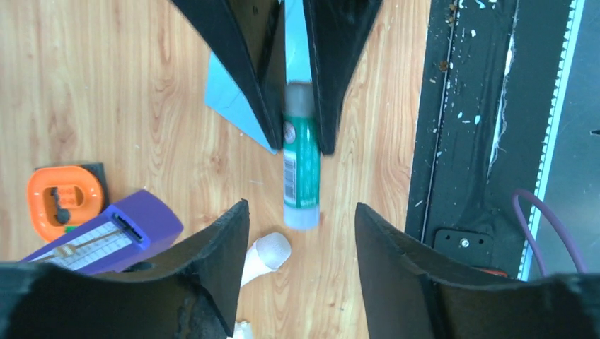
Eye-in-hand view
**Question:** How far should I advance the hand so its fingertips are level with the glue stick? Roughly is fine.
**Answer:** roughly 19 millimeters

